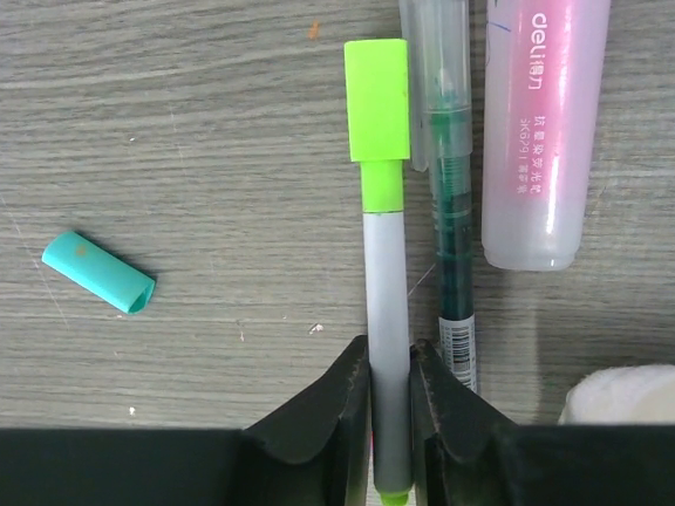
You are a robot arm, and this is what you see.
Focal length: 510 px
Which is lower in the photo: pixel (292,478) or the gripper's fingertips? Pixel (292,478) is lower in the photo.
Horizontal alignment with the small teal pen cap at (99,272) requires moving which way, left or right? To center on the small teal pen cap at (99,272), the arm must translate left.
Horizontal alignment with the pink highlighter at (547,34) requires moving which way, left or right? To center on the pink highlighter at (547,34), the arm must translate right.
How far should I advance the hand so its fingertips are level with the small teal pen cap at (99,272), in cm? The forward offset of the small teal pen cap at (99,272) from the gripper's fingertips along the gripper's pointing direction is 1.7 centimeters.
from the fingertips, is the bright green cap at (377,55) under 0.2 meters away yes
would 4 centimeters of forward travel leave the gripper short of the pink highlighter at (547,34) no
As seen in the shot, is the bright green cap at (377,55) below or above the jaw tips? In the shot, the bright green cap at (377,55) is above the jaw tips.
